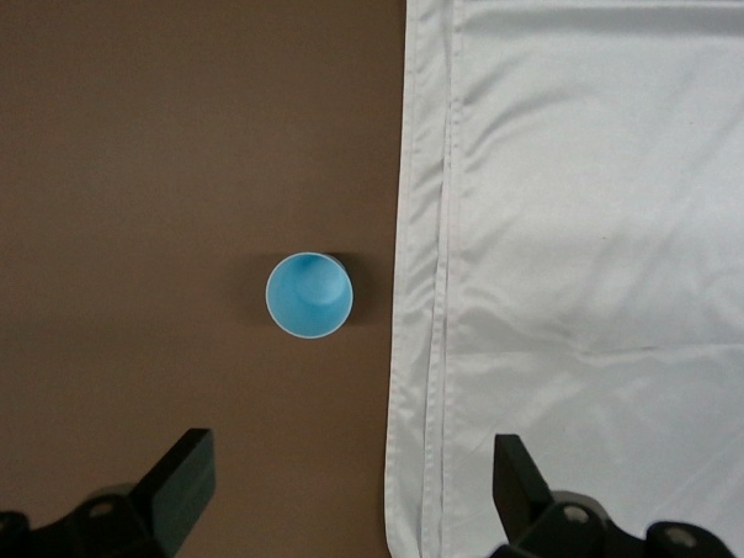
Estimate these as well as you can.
**Question:** Before grasping the cup at x=309, y=296, should you move the gripper right? (Y/N)
**Answer:** N

**Question:** How much up-down offset separates the cup at x=309, y=296 from the TCP's approach line in the tool frame? Answer in cm.
**Answer:** up 1.1 cm

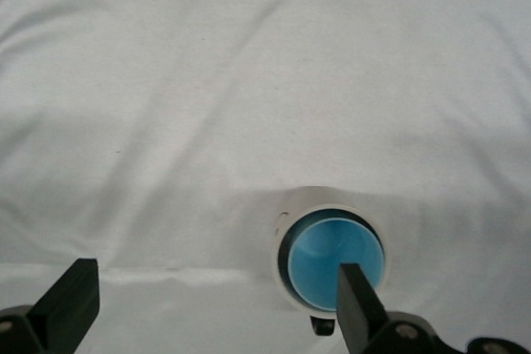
**Question:** Before grasping the white mug at x=280, y=250, should you move the gripper right? (Y/N)
**Answer:** Y

